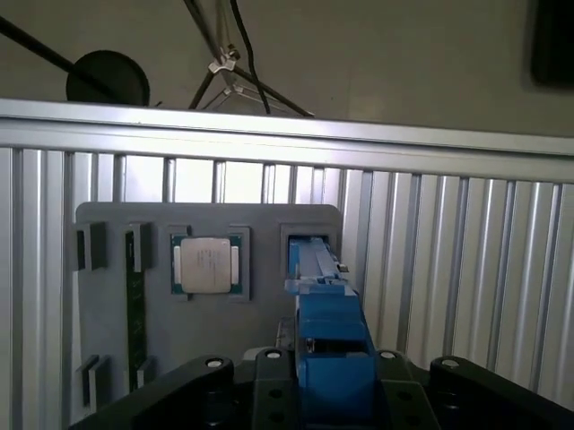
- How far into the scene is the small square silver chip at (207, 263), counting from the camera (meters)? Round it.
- That's 0.27m.
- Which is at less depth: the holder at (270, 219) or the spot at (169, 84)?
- The nearer one is the holder at (270, 219).
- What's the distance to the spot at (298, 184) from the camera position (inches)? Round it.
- 11in, roughly.
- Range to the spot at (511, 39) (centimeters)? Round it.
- It's about 109cm away.
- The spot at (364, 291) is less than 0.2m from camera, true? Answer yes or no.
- No.
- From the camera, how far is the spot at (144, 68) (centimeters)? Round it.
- Close to 103cm.
